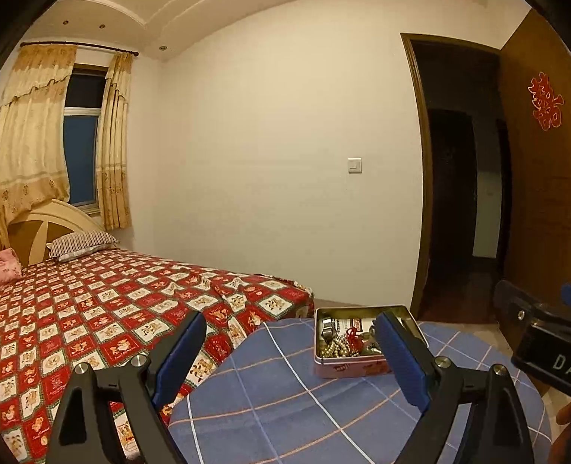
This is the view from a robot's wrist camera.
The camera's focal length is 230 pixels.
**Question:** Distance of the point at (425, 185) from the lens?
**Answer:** It's 1.19 meters away.

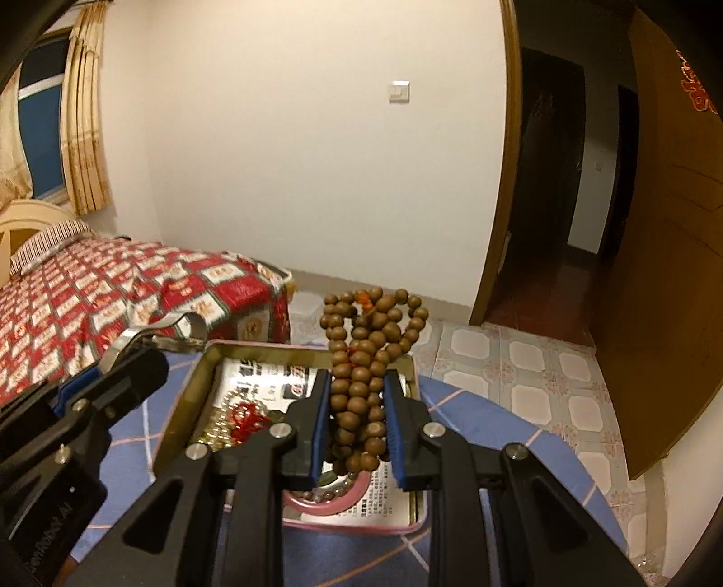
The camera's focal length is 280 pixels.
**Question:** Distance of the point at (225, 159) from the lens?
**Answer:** It's 1.30 meters away.

